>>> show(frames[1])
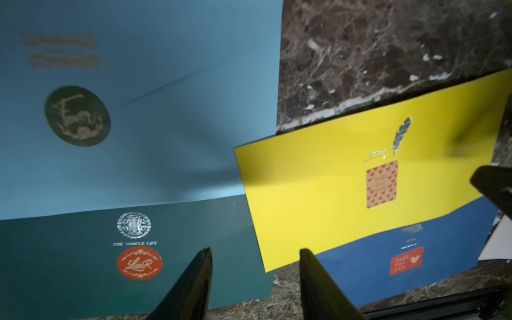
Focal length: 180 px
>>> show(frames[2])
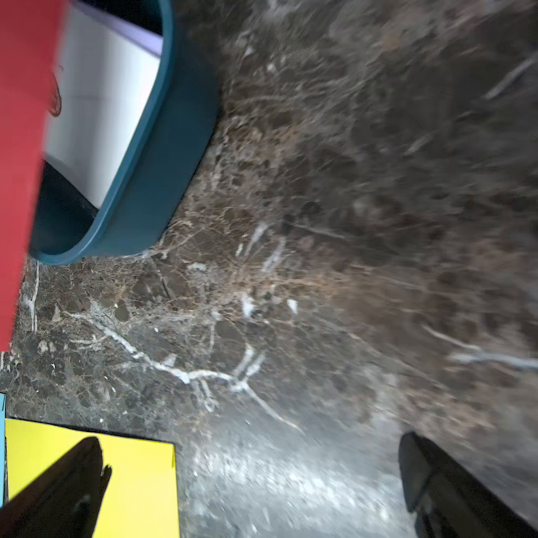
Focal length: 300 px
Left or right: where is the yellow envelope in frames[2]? left
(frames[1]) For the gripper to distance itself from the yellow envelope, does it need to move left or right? left
